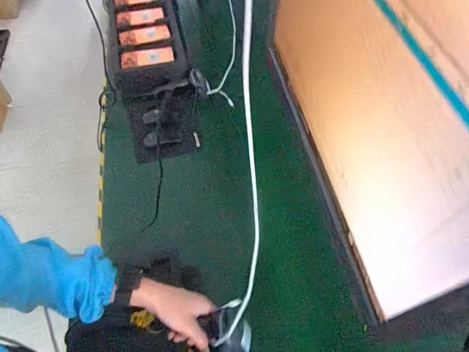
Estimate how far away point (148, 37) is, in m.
1.014
